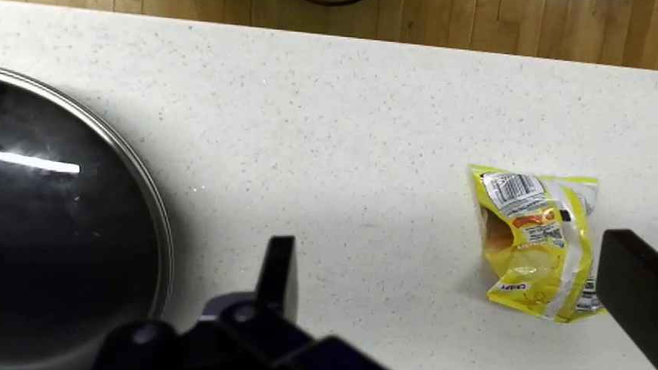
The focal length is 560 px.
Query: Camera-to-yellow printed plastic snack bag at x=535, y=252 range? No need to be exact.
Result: about 48 cm
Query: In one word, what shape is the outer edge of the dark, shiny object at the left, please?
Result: Round
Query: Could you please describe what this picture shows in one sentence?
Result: A robot gripper's dark fingers reach over a white speckled countertop that holds a crumpled yellow snack bag and a large, dark, shiny object with a metallic rim, with a wooden floor visible beyond the edge.
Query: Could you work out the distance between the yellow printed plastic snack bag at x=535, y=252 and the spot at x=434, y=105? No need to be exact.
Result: about 15 cm
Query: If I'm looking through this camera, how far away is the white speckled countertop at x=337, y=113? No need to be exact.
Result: about 48 cm
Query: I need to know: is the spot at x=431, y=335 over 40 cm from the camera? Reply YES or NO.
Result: YES
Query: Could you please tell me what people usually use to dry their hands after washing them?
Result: A towel
